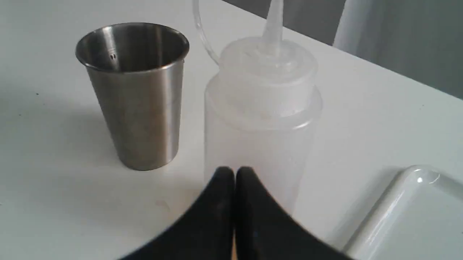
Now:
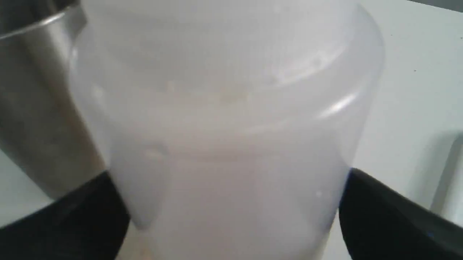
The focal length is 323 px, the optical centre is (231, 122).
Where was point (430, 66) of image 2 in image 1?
[394, 122]
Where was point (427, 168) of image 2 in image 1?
[372, 189]
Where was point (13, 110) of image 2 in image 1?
[131, 109]
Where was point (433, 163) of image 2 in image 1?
[377, 186]
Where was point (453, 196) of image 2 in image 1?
[383, 207]
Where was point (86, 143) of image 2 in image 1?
[159, 135]
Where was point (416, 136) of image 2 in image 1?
[370, 167]
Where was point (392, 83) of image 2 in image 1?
[363, 130]
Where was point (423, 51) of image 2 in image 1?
[392, 110]
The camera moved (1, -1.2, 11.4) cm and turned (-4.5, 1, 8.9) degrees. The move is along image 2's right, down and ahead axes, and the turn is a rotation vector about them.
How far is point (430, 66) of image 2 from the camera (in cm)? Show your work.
Match in image 1: (394, 122)
Lens distortion: small
Corrected for the turn = (394, 122) rotated by (4.5, -1, -8.9) degrees = (384, 72)
Parallax in x = 384 − 430 = -46 px
Pixels from centre = 384 − 231 = 153 px
Depth = (focal length × move right − pixels from centre × move ahead) ÷ parallax = (323 × 1 − 153 × 11.4) ÷ (-46) = (323 − 1744.2) ÷ (-46) = -1421.2 ÷ (-46) = 30.9 cm
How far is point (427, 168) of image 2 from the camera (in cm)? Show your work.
Match in image 1: (372, 189)
Lens distortion: small
Corrected for the turn = (372, 189) rotated by (4.5, -1, -8.9) degrees = (370, 141)
Parallax in x = 370 − 427 = -57 px
Pixels from centre = 370 − 231 = 139 px
Depth = (focal length × move right − pixels from centre × move ahead) ÷ parallax = (323 × 1 − 139 × 11.4) ÷ (-57) = (323 − 1584.6) ÷ (-57) = -1261.6 ÷ (-57) = 22.1 cm
